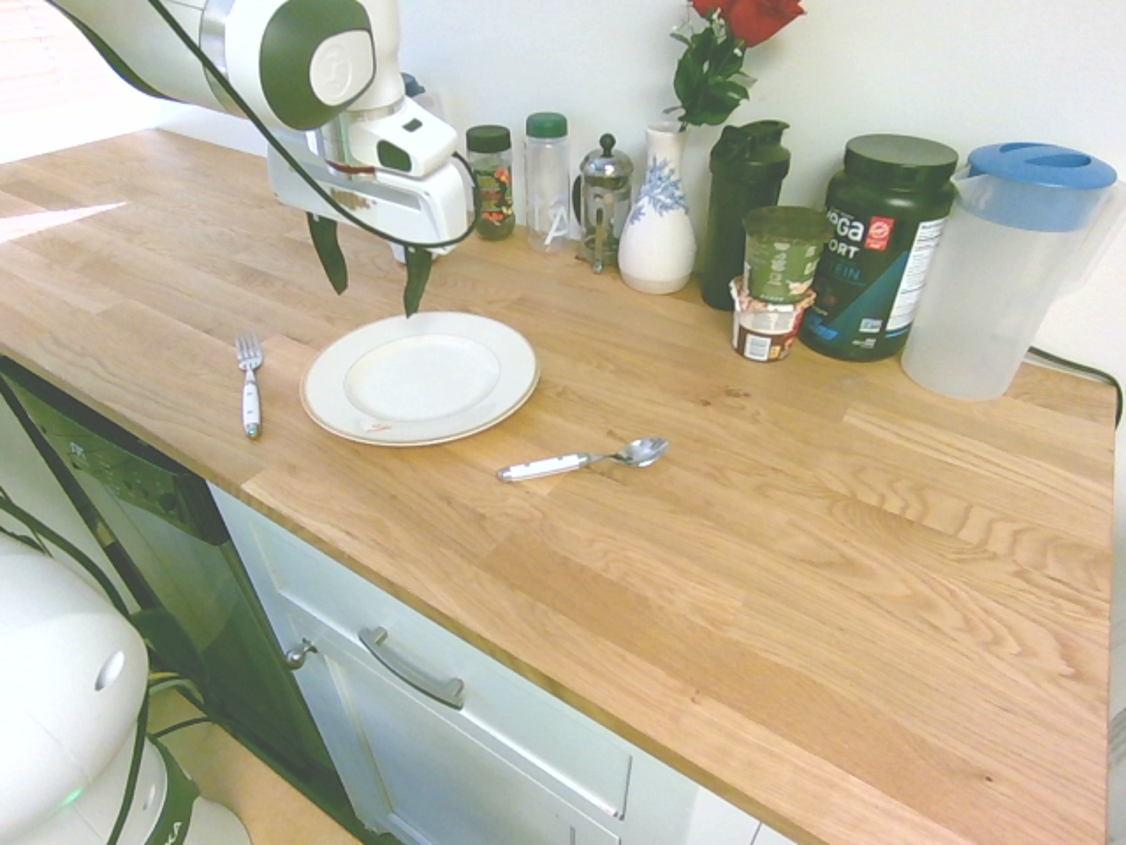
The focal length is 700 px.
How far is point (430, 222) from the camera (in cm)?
62.7
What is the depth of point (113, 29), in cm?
46.1
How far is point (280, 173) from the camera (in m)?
0.659
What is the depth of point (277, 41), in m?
0.445
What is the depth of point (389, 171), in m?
0.597
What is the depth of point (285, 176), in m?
0.659
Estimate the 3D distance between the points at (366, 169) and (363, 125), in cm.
4.8
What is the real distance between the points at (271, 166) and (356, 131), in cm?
13.7
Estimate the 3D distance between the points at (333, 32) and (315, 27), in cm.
1.2
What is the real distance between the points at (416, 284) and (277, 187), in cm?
15.8
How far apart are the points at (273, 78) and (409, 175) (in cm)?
15.1
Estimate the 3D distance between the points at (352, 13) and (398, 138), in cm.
10.6
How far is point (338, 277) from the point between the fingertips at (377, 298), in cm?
4.5
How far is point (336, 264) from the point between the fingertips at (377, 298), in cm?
5.2
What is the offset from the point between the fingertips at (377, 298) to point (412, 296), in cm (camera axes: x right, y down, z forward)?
4.6, 0.5, -3.9
